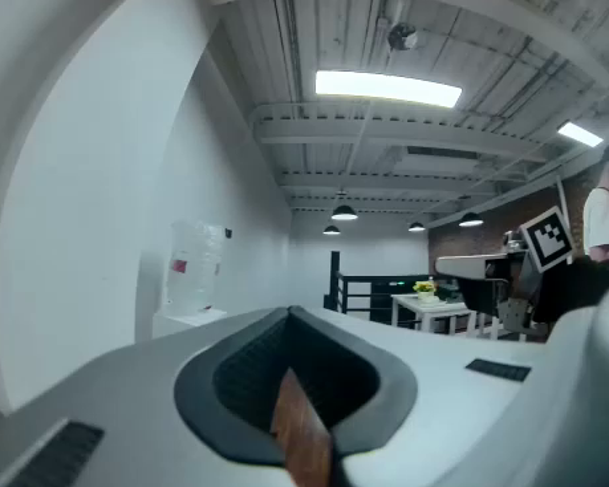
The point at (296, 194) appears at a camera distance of 5.8 m.
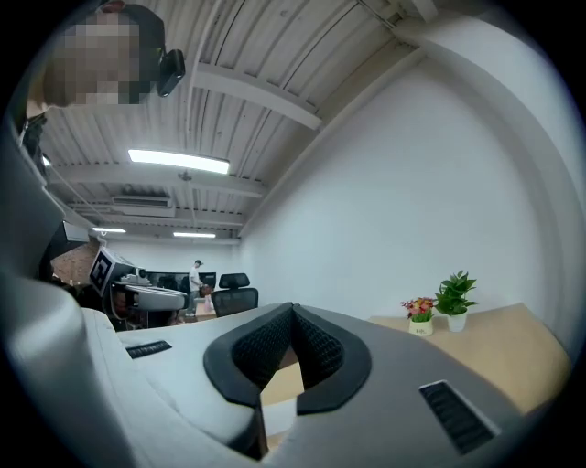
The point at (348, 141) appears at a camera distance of 1.5 m.
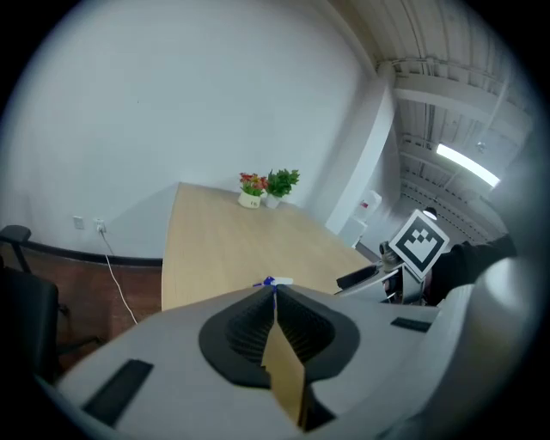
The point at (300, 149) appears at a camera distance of 1.2 m.
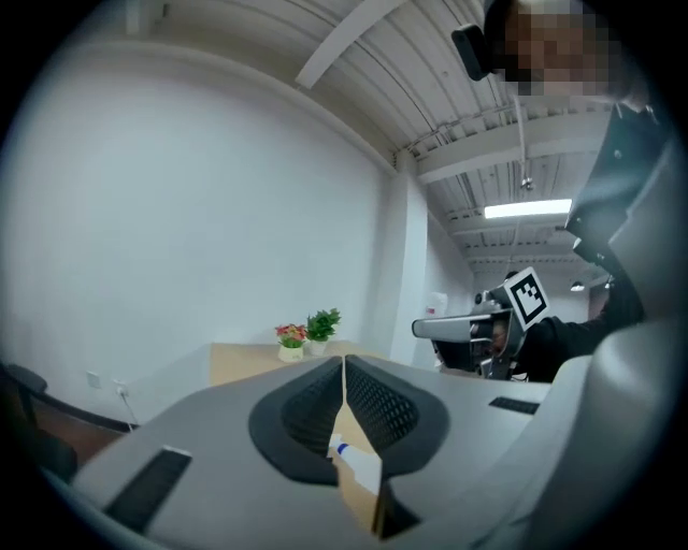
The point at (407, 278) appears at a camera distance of 1.9 m.
